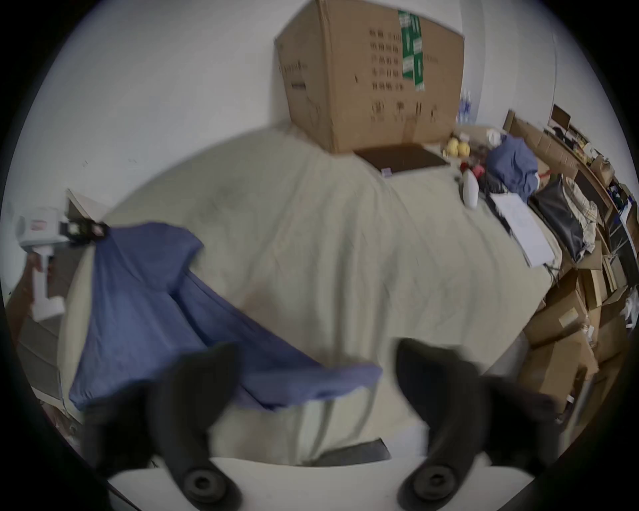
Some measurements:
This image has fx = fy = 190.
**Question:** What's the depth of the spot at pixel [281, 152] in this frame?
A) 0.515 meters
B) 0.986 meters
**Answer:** A

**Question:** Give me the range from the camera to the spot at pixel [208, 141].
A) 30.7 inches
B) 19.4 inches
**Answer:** A

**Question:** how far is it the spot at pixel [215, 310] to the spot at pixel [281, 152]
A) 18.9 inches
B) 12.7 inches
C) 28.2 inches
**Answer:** A

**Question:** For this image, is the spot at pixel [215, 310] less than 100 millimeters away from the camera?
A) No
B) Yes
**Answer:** A

